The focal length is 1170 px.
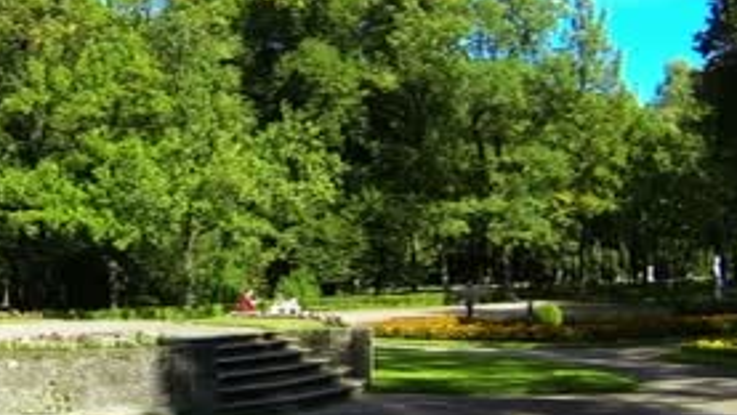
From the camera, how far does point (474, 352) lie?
3408 cm

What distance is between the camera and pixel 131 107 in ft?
164

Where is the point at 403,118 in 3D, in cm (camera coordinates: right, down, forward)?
(181, -486, 6565)

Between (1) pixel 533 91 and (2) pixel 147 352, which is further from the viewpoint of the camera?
(1) pixel 533 91

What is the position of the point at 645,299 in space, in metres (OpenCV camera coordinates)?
(14.38, 4.89, 63.75)

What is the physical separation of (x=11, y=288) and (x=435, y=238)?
78.8ft

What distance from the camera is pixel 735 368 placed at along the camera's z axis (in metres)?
27.9

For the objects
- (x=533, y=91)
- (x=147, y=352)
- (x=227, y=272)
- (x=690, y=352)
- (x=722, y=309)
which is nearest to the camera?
(x=147, y=352)

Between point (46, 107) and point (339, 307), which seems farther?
point (339, 307)

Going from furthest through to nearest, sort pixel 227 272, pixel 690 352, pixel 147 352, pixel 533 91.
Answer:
pixel 533 91
pixel 227 272
pixel 690 352
pixel 147 352

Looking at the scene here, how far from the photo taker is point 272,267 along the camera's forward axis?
6405 cm

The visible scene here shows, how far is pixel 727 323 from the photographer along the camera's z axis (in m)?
37.8

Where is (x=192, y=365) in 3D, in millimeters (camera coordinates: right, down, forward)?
(-2816, 2542, 18562)

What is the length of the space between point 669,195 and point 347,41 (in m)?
19.7

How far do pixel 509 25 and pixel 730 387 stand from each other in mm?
44882

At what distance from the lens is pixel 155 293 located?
56.4m

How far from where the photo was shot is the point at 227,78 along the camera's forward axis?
183 ft

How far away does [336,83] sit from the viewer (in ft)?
199

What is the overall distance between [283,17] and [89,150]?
17916 millimetres

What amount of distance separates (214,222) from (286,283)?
29.5 ft

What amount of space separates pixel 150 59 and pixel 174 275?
1047 cm

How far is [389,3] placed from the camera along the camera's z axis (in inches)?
2503

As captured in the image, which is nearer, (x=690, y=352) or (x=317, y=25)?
(x=690, y=352)
